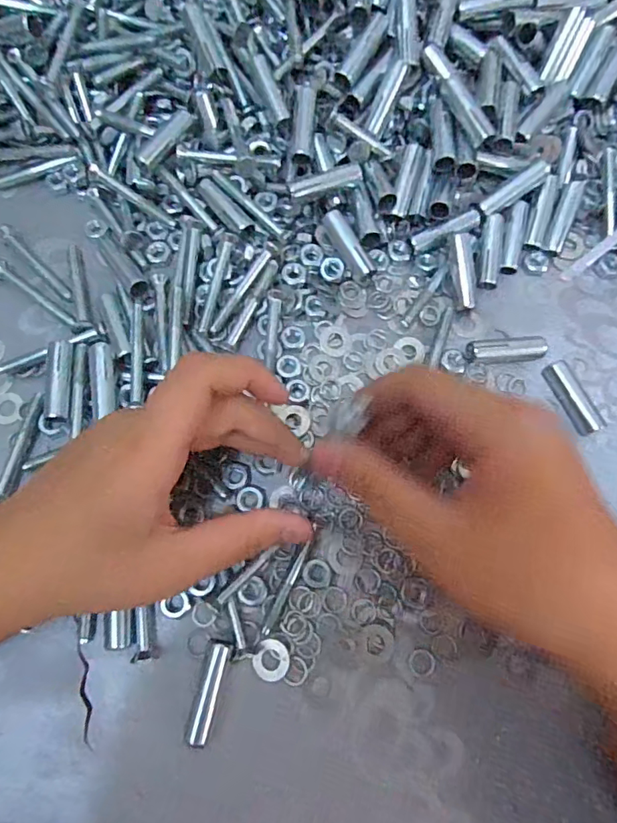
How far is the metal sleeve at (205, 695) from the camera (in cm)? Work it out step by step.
Endpoints: (223, 642), (193, 748)
Actual span ≈ 4.6 cm
Span in pixels = √((223 - 193)² + (748 - 642)²) = 110 px
Focal length ≈ 510 px
Distance from the camera = focal length × actual span / span in pixels = 510 × 4.6 / 110 = 21.3 cm
